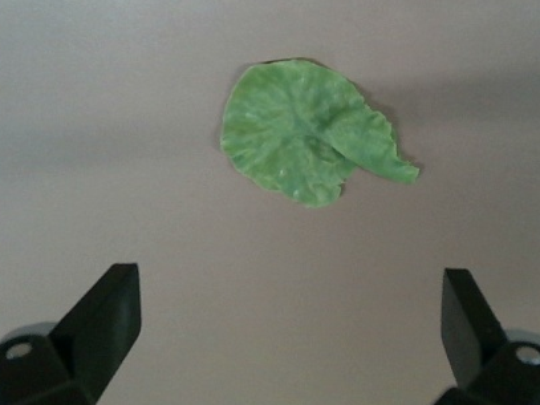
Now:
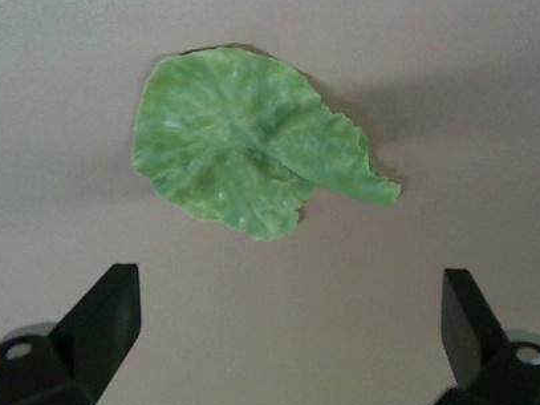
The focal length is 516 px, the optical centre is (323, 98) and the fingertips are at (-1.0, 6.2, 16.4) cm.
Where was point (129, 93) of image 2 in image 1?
[220, 91]
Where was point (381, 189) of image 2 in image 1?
[404, 171]
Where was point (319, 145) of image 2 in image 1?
[360, 134]
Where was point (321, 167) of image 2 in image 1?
[361, 151]
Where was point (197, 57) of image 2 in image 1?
[276, 66]
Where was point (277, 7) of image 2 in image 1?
[335, 32]
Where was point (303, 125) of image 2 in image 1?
[350, 119]
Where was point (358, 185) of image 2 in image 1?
[388, 167]
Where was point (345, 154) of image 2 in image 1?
[379, 142]
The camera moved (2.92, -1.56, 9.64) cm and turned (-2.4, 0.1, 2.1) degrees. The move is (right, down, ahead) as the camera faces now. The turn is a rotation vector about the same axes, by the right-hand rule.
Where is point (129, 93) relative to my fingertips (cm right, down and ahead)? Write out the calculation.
Same point in image 1: (220, 91)
Lens distortion: small
Without the rotation = (220, 91) rotated by (2.4, -0.1, -2.1) degrees = (218, 73)
Shift in x = 218 − 129 = 89 px
Pixels from centre = 218 − 323 = -105 px
Depth = (focal length × move right − pixels from centre × move ahead) / shift = (516 × 2.92 − (-105) × 9.64) / 89 = (1506.72 − (-1012.2)) / 89 = 2518.92 / 89 = 28.3 cm
Right of the camera = (x − centre x) × depth / focal length = (129 − 323) × 28.3 / 516 = -10.6 cm
Down from the camera = (y − centre y) × depth / focal length = (93 − 98) × 28.3 / 516 = -0.3 cm
From the fingertips = (right, down, depth) − fingertips = (-10.6, -0.3, 28.3) − (-1.0, 6.2, 16.4) = (-9.6, -6.5, 11.9) cm
Between the fingers? no
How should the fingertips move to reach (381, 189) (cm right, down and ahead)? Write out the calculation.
Same point in image 1: (404, 171)
Lens distortion: small
Without the rotation = (404, 171) rotated by (2.4, -0.1, -2.1) degrees = (405, 146)
Shift in y = 146 − 189 = -43 px
Pixels from centre = 146 − 98 = 48 px
Depth = (focal length × move down − pixels from centre × move ahead) / shift = (516 × (-1.56) − 48 × 9.64) / (-43) = (-804.96 − 462.72) / (-43) = -1267.68 / (-43) = 29.5 cm
Right of the camera = (x − centre x) × depth / focal length = (381 − 323) × 29.5 / 516 = 3.3 cm
Down from the camera = (y − centre y) × depth / focal length = (189 − 98) × 29.5 / 516 = 5.2 cm
From the fingertips = (right, down, depth) − fingertips = (3.3, 5.2, 29.5) − (-1.0, 6.2, 16.4) = (4.3, -1.0, 13.1) cm
Between the fingers? no
